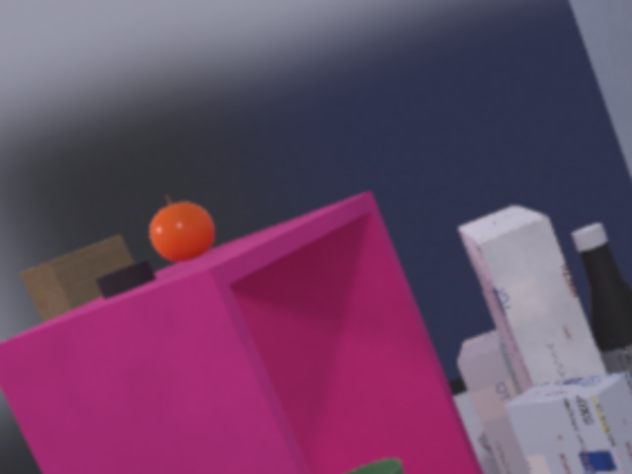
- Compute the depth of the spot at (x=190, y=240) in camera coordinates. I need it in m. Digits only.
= 1.20
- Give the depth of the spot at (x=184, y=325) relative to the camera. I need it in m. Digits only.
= 0.95
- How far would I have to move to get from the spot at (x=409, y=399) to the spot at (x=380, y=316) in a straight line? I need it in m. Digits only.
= 0.09
